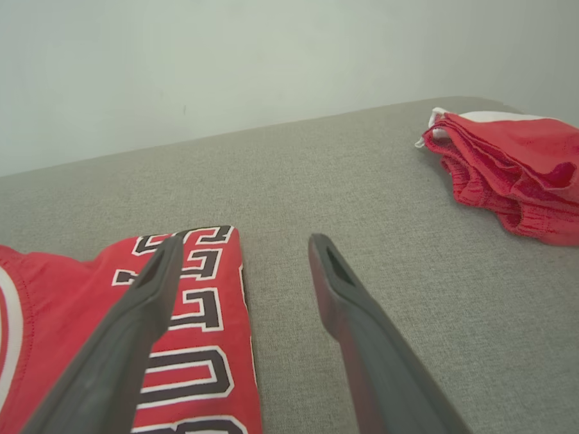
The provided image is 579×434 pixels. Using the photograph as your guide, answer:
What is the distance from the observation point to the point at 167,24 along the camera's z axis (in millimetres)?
507

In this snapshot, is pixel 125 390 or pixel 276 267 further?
pixel 276 267

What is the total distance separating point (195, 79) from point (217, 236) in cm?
44.6

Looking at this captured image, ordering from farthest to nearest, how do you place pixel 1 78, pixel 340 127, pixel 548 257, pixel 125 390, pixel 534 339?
pixel 1 78 → pixel 340 127 → pixel 548 257 → pixel 534 339 → pixel 125 390

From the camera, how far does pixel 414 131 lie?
382 mm

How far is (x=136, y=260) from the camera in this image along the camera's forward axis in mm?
192

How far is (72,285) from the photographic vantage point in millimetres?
176

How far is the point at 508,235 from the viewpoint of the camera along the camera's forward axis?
0.785 ft

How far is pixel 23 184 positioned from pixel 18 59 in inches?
11.29

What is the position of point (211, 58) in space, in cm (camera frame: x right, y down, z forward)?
(-13.5, -27.5, 54.6)

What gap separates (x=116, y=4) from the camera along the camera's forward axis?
0.48m

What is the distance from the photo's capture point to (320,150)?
0.36 m

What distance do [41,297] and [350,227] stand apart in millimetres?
218

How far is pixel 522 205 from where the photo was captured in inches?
8.96

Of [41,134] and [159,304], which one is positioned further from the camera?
[41,134]

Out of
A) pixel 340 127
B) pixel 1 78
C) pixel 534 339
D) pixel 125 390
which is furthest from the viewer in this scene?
pixel 1 78

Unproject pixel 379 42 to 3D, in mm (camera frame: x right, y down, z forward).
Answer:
(153, -298, 569)

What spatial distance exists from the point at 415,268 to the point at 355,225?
0.184 feet

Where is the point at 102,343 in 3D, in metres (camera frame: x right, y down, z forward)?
(-0.040, 0.027, 0.062)

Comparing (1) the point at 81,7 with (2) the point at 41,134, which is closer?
(1) the point at 81,7

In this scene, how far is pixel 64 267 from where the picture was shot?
0.606ft

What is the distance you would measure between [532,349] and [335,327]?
0.16m

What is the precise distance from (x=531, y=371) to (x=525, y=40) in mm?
647
